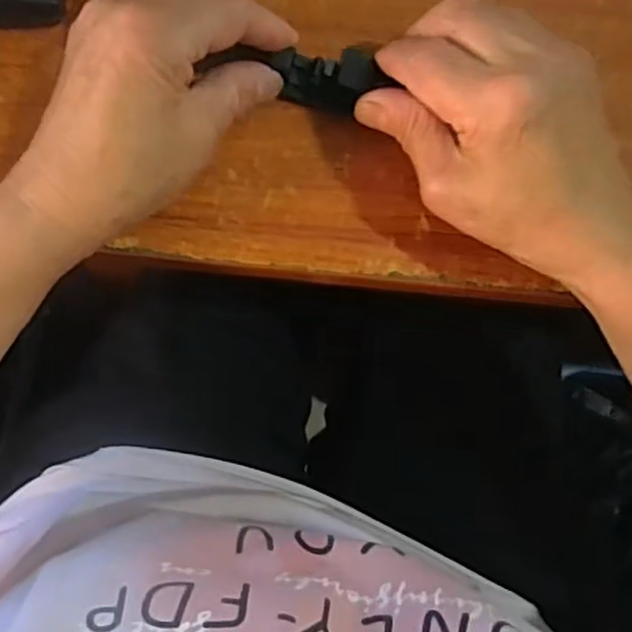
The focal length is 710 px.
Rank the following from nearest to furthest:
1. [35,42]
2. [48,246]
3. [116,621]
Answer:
[116,621] < [48,246] < [35,42]

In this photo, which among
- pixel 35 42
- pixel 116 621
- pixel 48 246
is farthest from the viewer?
pixel 35 42

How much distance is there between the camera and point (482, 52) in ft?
0.962

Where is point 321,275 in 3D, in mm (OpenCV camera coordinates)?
(1, -19, 338)

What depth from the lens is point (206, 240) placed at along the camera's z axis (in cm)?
33.2

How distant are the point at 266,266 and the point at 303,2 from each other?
13.4 centimetres

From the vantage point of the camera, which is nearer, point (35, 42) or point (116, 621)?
point (116, 621)

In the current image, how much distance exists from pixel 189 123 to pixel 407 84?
0.307 feet

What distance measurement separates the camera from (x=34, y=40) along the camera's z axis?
31.3 cm

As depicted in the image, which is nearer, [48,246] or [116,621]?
[116,621]

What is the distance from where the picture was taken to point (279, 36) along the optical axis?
319mm

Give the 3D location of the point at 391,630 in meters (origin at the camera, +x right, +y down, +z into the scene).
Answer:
(0.028, 0.121, 0.277)

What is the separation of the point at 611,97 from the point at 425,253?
5.24 inches

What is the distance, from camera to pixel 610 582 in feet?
2.371

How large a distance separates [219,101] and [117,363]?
205mm

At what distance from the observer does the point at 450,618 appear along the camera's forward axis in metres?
0.277

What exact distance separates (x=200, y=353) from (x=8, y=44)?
0.210 metres

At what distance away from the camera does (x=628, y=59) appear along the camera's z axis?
15.03 inches

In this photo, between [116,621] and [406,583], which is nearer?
[116,621]

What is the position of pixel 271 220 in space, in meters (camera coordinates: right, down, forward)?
(-0.022, -0.045, 0.338)

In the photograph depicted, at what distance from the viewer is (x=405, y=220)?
34.9 centimetres

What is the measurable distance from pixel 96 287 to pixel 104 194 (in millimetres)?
335

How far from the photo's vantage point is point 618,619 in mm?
720
